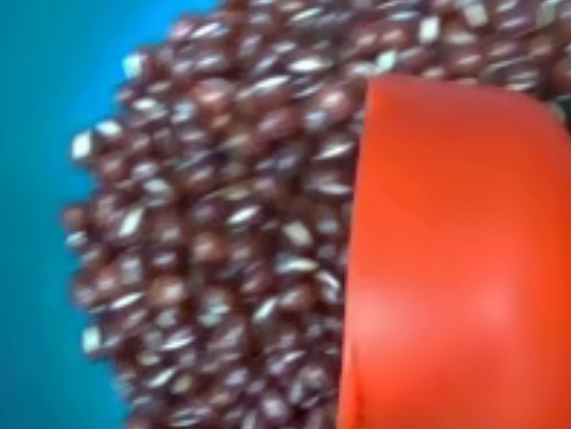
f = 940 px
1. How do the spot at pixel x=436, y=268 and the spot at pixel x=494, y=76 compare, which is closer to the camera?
spot at pixel x=436, y=268
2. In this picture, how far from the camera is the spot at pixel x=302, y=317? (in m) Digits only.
0.164
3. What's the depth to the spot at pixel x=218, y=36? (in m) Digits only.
0.173
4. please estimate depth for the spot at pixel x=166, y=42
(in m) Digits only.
0.177
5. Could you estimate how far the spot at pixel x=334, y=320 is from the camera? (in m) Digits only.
0.163
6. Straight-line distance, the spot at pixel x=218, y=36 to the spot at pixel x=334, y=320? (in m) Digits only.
0.056
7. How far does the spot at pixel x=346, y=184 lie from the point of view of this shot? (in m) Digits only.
0.164
